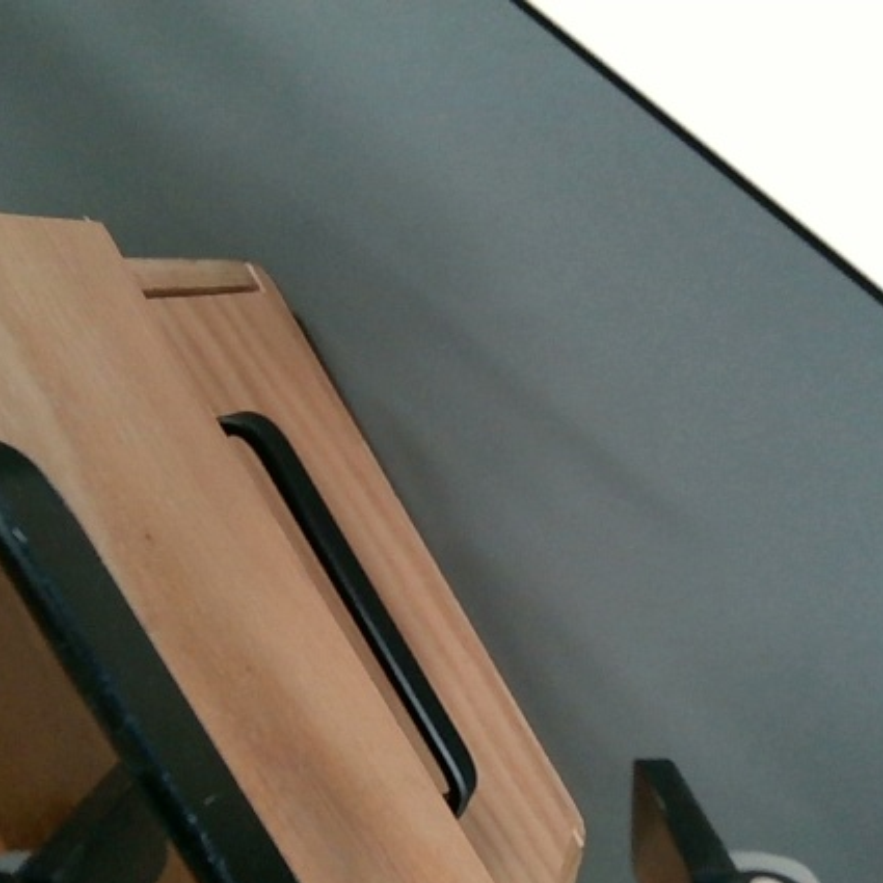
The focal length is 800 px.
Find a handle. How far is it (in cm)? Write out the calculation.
Pixel: (273, 447)
Opposite edges: (242, 412), (471, 793)
Size in the image = √((471 - 242)² + (793 - 412)²) = 445 px
Physical size ≈ 15.9 cm
Depth = focal length × physical size / size in the image = 800 × 15.9 / 445 = 28.6 cm
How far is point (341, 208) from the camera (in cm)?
38.2
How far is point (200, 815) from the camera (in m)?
0.121
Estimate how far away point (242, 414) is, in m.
0.286
